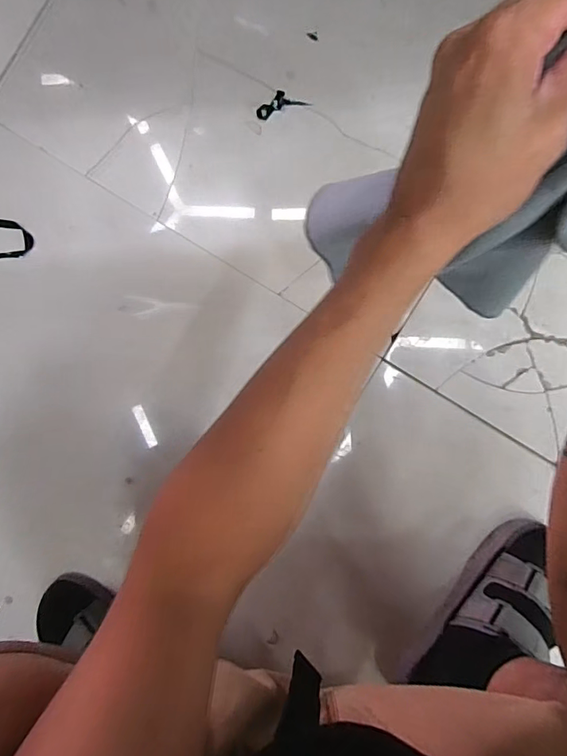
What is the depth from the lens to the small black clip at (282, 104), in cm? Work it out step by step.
Edges: (258, 120), (307, 103)
Real size across the line of sight ~ 6.4 cm
Size in pixels = sqrt((307 - 258)**2 + (120 - 103)**2) = 52 px
Focal length ~ 450 px
Depth = focal length * real size / size in pixels = 450 * 6.4 / 52 = 55.4 cm
